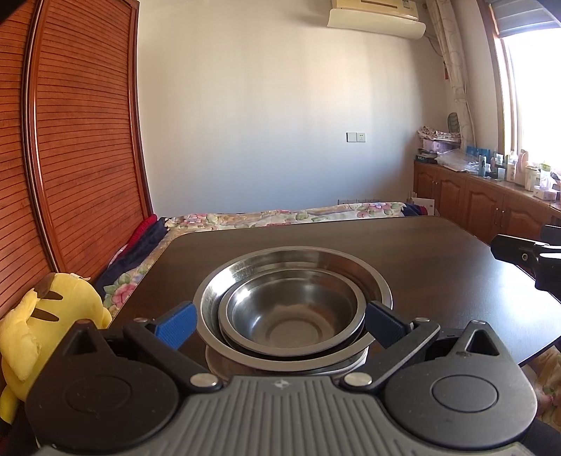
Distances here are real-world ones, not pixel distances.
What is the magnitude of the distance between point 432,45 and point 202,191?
2.642 metres

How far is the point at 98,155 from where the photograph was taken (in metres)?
0.817

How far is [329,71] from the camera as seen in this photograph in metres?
1.818

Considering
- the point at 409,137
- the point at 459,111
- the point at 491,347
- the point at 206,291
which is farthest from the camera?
the point at 409,137

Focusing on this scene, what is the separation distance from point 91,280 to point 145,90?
188.4cm

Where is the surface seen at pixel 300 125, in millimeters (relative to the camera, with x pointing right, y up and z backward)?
(140, 981, -2001)

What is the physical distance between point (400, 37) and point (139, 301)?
8.874ft

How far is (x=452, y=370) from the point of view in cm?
5.7

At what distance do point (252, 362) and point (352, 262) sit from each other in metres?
0.131

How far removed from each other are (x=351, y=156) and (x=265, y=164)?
2.421 ft

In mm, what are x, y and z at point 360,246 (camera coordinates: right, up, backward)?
(143, -4, -472)

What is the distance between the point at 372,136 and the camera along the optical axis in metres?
2.039

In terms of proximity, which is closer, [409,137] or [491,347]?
[491,347]

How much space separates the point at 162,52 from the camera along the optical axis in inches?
65.22

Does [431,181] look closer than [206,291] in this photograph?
No

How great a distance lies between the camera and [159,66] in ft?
5.610

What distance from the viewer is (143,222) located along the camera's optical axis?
120.1cm

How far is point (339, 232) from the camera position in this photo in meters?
0.541

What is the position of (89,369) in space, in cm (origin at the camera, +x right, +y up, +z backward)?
(-5.6, -3.6, -5.4)

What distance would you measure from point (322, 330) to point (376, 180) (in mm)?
2211

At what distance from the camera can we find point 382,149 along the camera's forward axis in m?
2.084

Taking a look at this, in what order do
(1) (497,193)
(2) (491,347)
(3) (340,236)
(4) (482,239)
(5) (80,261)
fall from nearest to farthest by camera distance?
(2) (491,347) < (3) (340,236) < (5) (80,261) < (1) (497,193) < (4) (482,239)

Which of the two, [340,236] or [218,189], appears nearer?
[340,236]
